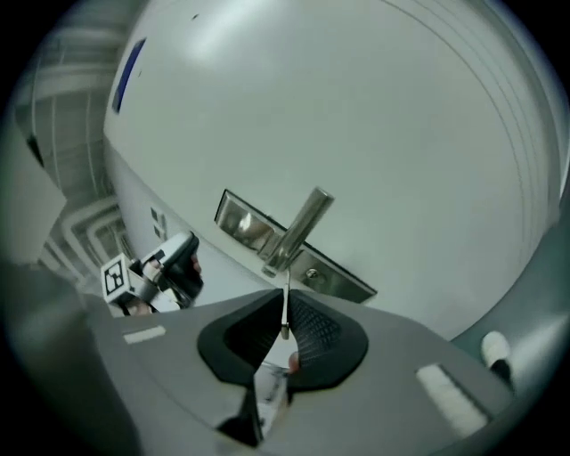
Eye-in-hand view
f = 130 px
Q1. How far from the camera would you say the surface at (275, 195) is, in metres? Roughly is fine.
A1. 0.19 m

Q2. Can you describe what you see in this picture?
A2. A fisheye view shows a gripper holding a thin metal object in front of a pale door with a metal handle and lock plate, with another gripper-like device off to the left.

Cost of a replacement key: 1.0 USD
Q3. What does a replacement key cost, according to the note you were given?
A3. 1.0 USD

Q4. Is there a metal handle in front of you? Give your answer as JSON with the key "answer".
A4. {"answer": "yes"}

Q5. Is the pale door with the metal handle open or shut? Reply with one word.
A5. Shut

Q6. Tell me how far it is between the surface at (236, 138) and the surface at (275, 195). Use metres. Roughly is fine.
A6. 0.10 m

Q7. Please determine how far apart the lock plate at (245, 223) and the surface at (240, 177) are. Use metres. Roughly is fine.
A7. 0.07 m

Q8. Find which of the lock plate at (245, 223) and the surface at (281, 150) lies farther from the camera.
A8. the lock plate at (245, 223)

